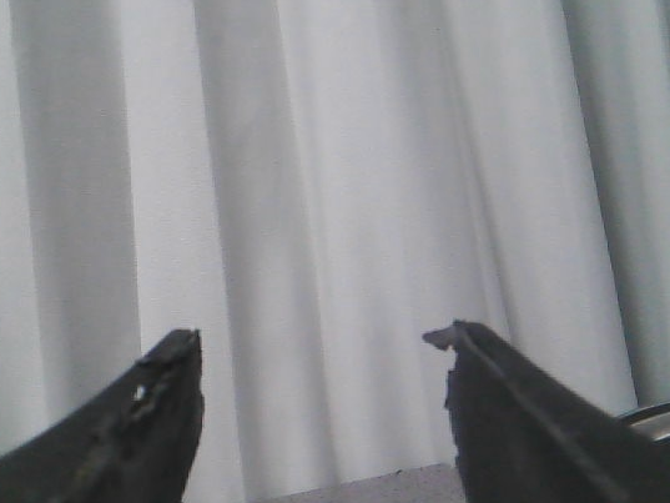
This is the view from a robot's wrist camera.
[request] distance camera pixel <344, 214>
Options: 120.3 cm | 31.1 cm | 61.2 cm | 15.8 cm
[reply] 61.2 cm
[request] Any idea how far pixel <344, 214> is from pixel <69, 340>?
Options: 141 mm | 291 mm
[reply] 291 mm
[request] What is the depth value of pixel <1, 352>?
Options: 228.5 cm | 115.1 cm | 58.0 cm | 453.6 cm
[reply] 58.0 cm
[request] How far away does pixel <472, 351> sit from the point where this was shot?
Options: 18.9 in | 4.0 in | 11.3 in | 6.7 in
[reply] 4.0 in
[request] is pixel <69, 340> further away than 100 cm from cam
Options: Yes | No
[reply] No
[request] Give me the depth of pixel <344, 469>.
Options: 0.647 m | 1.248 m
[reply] 0.647 m
